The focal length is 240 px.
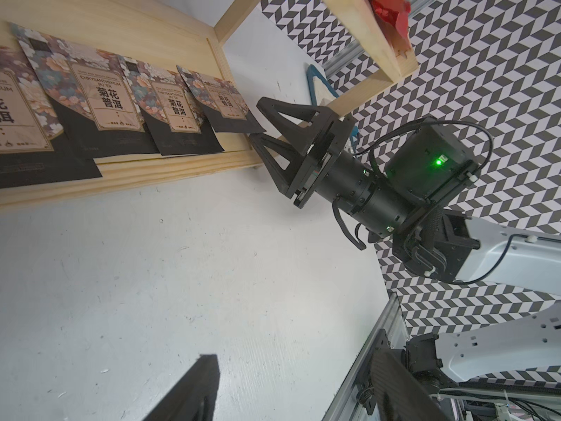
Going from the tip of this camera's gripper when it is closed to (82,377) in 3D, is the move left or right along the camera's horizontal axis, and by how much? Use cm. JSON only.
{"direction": "left", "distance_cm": 14.0}

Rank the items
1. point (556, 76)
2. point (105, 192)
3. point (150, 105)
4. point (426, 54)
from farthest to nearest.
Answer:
point (426, 54) → point (556, 76) → point (150, 105) → point (105, 192)

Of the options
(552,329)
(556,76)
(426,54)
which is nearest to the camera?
(552,329)

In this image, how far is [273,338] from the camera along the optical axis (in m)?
0.306

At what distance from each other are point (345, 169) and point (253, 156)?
0.142m

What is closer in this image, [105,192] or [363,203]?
[105,192]

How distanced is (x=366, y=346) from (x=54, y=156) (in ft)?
1.879

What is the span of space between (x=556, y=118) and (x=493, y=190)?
0.181 metres

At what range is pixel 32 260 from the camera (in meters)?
0.160

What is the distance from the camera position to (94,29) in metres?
0.227

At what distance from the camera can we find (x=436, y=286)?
69.9 cm

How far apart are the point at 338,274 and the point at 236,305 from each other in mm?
286

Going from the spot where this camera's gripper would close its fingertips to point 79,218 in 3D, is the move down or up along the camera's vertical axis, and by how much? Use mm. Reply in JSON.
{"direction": "up", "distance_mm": 50}

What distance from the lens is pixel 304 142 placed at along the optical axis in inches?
9.86

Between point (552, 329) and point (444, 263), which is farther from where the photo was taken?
point (552, 329)

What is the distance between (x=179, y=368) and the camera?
0.207 metres

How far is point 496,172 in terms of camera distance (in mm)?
606

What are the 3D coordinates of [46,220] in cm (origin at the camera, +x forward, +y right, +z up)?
(17.1, -16.7, -0.7)

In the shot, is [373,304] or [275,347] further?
[373,304]

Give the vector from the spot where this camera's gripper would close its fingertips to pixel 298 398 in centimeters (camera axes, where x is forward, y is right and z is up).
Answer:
(21.5, 2.2, -18.4)

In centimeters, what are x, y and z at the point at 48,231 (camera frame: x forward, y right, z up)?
(17.0, -16.5, -1.4)

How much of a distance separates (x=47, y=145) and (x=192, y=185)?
122mm

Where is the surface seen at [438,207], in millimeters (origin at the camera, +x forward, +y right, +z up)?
(252, 171, 2)

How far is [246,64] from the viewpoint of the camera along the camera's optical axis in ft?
1.446

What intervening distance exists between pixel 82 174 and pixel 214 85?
0.202 metres

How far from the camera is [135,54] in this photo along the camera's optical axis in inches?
9.95

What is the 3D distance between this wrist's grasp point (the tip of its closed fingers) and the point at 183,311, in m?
0.168
